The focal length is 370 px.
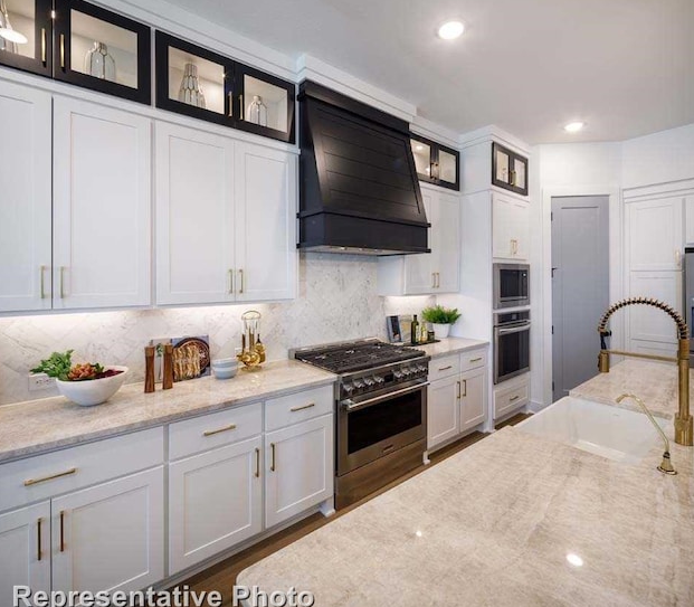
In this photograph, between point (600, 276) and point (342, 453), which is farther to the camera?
point (600, 276)

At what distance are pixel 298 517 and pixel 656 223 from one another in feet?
14.5

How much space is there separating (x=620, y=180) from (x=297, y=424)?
4336mm

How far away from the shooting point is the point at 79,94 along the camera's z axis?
1752mm

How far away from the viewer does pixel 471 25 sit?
7.14ft

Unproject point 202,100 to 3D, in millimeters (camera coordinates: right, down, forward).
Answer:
(-842, -1186, 2168)

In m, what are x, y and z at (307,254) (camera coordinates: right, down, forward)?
(-0.32, -0.40, 2.98)

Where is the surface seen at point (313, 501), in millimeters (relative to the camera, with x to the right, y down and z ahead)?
(-210, 1236, 2291)

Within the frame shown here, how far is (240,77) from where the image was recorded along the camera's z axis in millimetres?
2313

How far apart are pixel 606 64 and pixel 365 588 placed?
11.3ft

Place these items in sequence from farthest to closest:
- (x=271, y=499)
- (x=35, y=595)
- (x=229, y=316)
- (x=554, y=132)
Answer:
1. (x=554, y=132)
2. (x=229, y=316)
3. (x=271, y=499)
4. (x=35, y=595)

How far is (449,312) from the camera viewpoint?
3.85 m

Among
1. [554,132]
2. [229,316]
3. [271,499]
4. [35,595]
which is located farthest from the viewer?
[554,132]

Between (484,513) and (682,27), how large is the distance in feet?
9.95

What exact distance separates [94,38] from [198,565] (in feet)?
8.89

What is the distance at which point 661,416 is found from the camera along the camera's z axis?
1.59 meters

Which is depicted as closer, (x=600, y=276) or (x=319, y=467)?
(x=319, y=467)

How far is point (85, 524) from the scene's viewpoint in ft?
5.02

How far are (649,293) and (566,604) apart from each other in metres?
4.30

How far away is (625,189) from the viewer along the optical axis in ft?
13.2

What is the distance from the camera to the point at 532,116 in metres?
3.45

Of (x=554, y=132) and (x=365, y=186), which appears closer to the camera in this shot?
(x=365, y=186)

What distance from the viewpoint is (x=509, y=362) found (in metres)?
3.89
